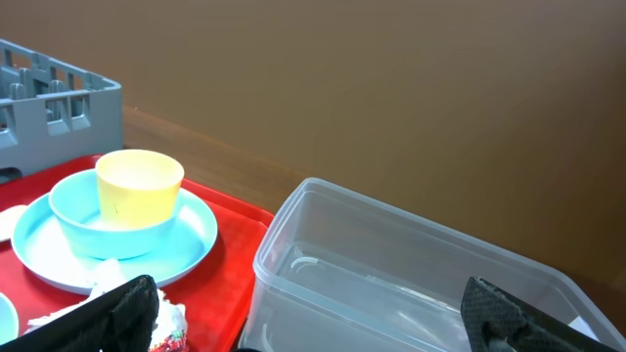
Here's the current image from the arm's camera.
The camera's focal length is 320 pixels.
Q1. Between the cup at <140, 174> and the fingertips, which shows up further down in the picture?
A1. the fingertips

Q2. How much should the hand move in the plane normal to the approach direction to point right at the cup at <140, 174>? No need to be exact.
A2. left by 16 centimetres / down by 5 centimetres

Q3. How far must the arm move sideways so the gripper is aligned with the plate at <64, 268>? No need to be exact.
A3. left by 22 centimetres

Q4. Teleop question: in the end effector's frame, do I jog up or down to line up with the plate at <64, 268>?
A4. down

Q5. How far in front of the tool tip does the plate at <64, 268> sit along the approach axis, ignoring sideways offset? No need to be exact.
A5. approximately 15 centimetres

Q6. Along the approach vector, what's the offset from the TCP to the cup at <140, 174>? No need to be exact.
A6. approximately 20 centimetres

